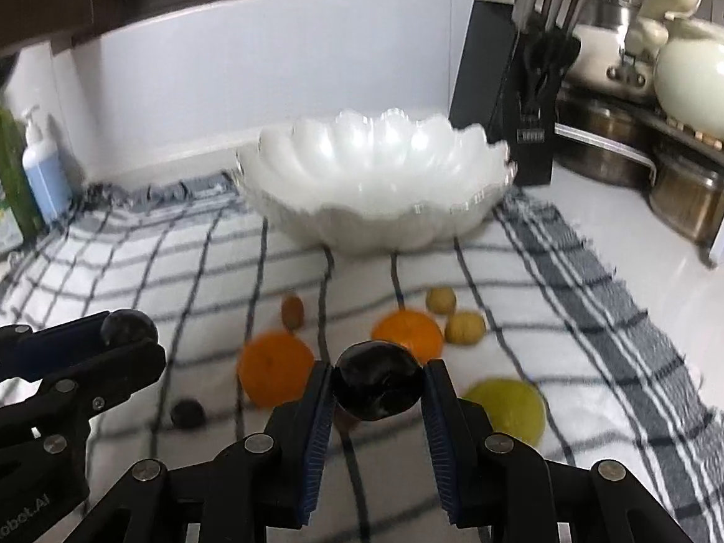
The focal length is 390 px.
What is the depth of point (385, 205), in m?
0.409
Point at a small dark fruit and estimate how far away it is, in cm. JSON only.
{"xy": [377, 379], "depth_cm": 11.2}
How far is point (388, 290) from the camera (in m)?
0.305
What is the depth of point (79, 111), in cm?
39.8
